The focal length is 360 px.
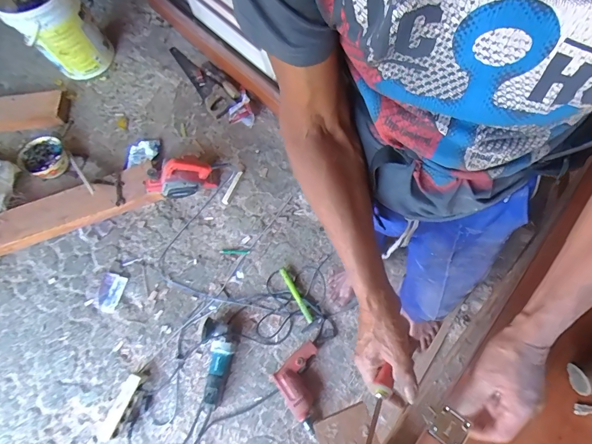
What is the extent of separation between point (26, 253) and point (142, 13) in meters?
1.352

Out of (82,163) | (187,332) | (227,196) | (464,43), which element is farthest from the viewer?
(82,163)

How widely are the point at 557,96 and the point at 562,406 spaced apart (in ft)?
1.307

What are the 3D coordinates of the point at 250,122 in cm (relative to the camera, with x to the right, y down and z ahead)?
(-18.9, -42.8, 158.1)

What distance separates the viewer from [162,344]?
1.286 meters

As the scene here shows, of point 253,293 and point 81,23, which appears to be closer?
point 253,293

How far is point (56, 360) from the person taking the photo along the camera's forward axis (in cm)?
130.9

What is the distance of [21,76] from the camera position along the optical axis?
1.941 m

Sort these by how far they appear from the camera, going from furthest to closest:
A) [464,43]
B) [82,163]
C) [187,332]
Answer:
[82,163] > [187,332] > [464,43]

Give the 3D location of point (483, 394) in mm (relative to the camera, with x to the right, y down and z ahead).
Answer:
(224, 207, 415)

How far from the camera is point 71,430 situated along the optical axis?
48.35 inches

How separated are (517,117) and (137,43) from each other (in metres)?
2.095

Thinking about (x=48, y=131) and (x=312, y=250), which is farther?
(x=48, y=131)

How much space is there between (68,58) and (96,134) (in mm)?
385

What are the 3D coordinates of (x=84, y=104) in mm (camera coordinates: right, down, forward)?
(-967, -540, 1763)

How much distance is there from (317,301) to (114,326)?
72.4 cm

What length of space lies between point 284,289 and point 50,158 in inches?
43.47

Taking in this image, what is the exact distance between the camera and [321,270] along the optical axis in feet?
4.274

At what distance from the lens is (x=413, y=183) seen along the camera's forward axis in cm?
39.8

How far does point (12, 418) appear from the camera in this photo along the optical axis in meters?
1.259

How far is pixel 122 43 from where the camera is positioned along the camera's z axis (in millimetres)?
1960

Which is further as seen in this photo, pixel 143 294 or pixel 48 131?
pixel 48 131

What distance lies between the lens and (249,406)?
1178 mm
